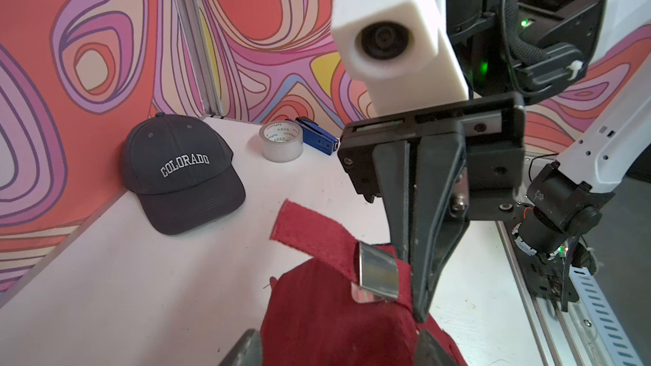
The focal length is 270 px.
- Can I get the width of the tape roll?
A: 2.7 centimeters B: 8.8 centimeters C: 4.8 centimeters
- B
